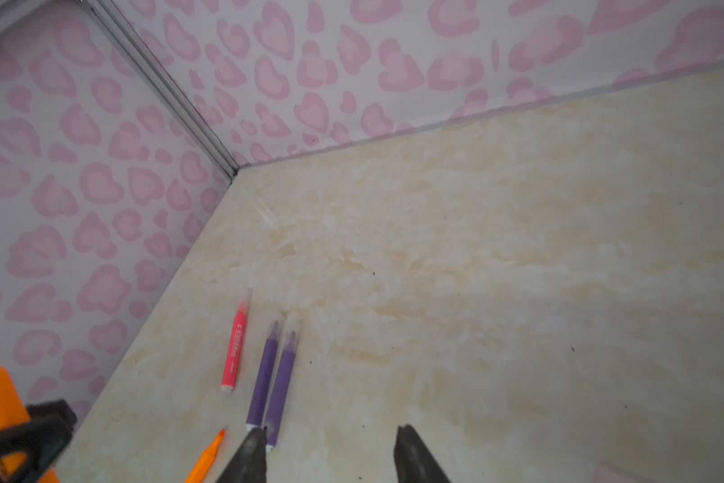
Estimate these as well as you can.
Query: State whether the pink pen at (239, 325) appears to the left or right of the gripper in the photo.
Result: left
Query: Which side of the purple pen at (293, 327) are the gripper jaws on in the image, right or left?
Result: right
